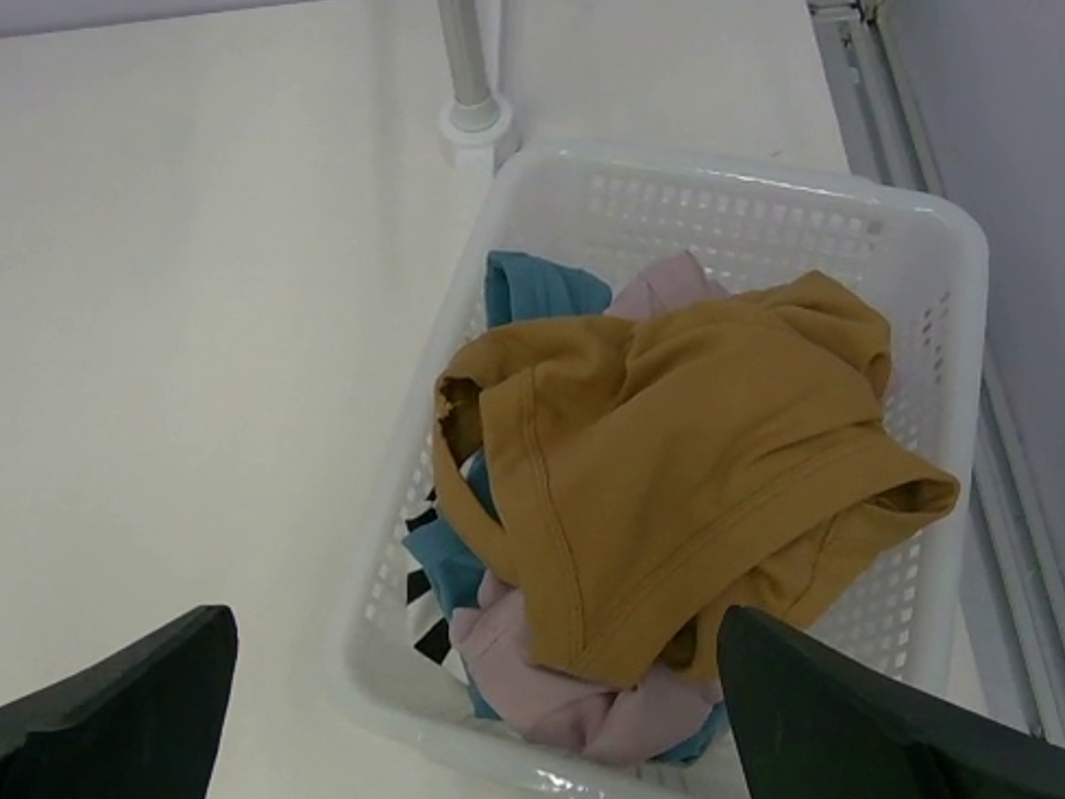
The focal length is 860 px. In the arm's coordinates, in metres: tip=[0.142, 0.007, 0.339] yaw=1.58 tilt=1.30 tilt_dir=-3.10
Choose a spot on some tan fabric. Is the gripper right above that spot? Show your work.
Tan fabric: pixel (695, 462)
Spot straight below the gripper: (541, 782)
Error right in the image ≈ 0.067 m
Error up in the image ≈ 0.111 m
Image right, in the arm's axes = (cos(yaw), sin(yaw)) = (cos(1.58), sin(1.58)) = (-0.009, 1.000)
Image up, in the arm's axes = (-sin(yaw), cos(yaw)) = (-1.000, -0.009)
Move = error right * image right + error up * image up = 0.067 * (-0.009, 1.000) + 0.111 * (-1.000, -0.009) = (-0.112, 0.066) m
New position = tip + move = (0.142, 0.007) + (-0.112, 0.066) = (0.030, 0.073) m
Length of the move = sqrt((-0.112)^2 + 0.066^2) = 0.130 m
Lined up (within 0.02 m)? 0.130 >= 0.02, so no
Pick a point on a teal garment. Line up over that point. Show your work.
Teal garment: pixel (525, 288)
Spot straight below the gripper: (541, 782)
Error right in the image ≈ 0.001 m
Error up in the image ≈ 0.229 m
Image right, in the arm's axes = (cos(yaw), sin(yaw)) = (cos(1.58), sin(1.58)) = (-0.009, 1.000)
Image up, in the arm's axes = (-sin(yaw), cos(yaw)) = (-1.000, -0.009)
Move = error right * image right + error up * image up = 0.001 * (-0.009, 1.000) + 0.229 * (-1.000, -0.009) = (-0.229, -0.001) m
New position = tip + move = (0.142, 0.007) + (-0.229, -0.001) = (-0.087, 0.006) m
Length of the move = sqrt((-0.229)^2 + (-0.001)^2) = 0.229 m
Already lined up (within 0.02 m)? 0.229 >= 0.02, so no
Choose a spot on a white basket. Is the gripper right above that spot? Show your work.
White basket: pixel (602, 207)
Spot straight below the gripper: (541, 782)
Error right in the image ≈ 0.044 m
Error up in the image ≈ 0.324 m
Image right, in the arm's axes = (cos(yaw), sin(yaw)) = (cos(1.58), sin(1.58)) = (-0.009, 1.000)
Image up, in the arm's axes = (-sin(yaw), cos(yaw)) = (-1.000, -0.009)
Move = error right * image right + error up * image up = 0.044 * (-0.009, 1.000) + 0.324 * (-1.000, -0.009) = (-0.324, 0.041) m
New position = tip + move = (0.142, 0.007) + (-0.324, 0.041) = (-0.182, 0.048) m
Length of the move = sqrt((-0.324)^2 + 0.041^2) = 0.327 m
Lined up (within 0.02 m)? 0.327 >= 0.02, so no
